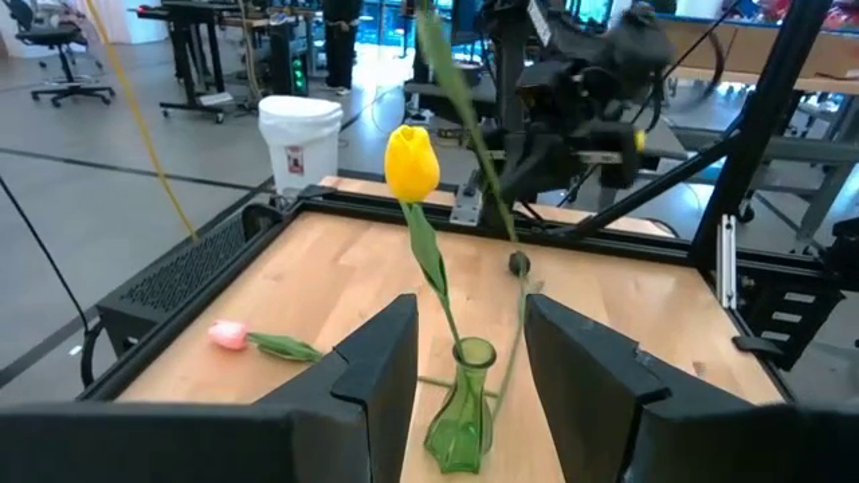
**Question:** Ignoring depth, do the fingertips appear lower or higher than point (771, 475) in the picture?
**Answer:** higher

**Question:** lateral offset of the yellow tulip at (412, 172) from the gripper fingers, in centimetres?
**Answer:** 2.2 centimetres to the left

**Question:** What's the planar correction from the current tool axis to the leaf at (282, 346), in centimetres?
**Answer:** 18.4 centimetres to the left, 22.4 centimetres down

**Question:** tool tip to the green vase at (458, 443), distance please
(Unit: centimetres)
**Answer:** roughly 33.0 centimetres

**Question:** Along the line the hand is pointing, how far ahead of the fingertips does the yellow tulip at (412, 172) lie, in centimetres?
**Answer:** roughly 14.8 centimetres

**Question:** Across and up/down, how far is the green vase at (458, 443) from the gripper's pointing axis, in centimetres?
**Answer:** 1.2 centimetres to the right, 25.0 centimetres down

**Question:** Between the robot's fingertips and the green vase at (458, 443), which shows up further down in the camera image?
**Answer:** the green vase at (458, 443)

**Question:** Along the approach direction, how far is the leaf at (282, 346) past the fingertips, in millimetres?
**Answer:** roughly 331 millimetres

